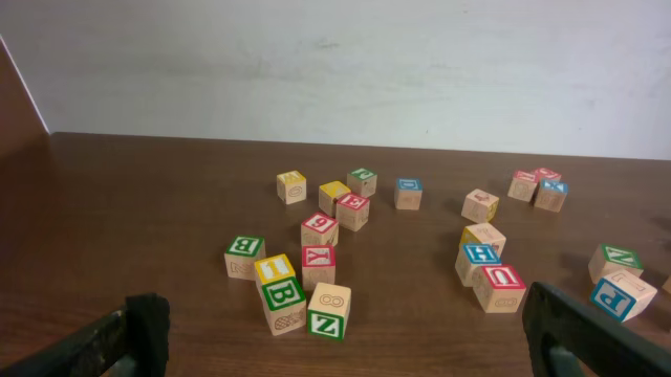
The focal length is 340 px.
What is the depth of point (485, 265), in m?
0.314
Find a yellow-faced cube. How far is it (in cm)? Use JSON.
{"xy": [291, 182], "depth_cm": 43.8}
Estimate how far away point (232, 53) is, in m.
0.553
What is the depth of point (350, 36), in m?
0.532
